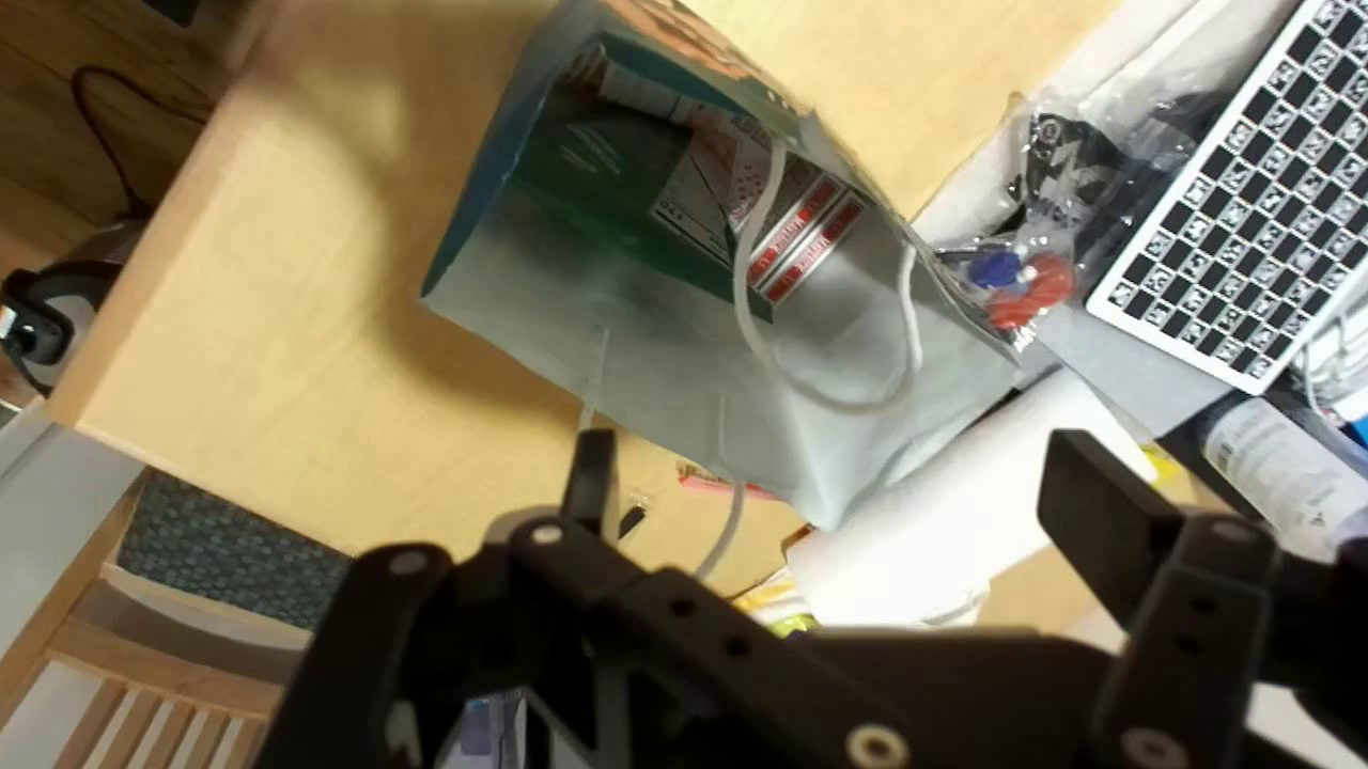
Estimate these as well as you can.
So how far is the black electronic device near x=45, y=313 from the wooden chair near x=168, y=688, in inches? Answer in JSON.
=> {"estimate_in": 21.2}
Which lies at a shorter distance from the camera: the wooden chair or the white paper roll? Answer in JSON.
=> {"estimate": "white paper roll"}
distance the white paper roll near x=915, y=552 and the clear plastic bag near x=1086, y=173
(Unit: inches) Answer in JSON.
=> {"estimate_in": 12.2}
